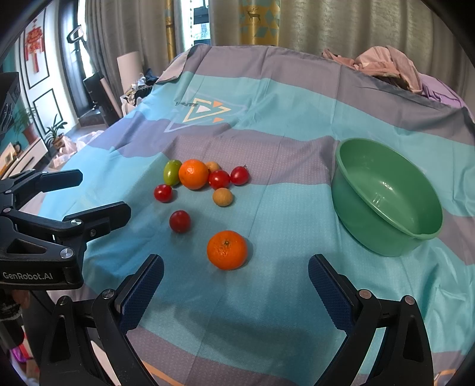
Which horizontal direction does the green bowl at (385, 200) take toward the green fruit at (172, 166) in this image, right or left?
Left
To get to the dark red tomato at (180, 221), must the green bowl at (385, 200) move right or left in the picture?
Left
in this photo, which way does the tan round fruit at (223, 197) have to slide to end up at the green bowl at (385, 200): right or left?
Right
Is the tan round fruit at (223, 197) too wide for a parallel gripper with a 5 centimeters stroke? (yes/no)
No
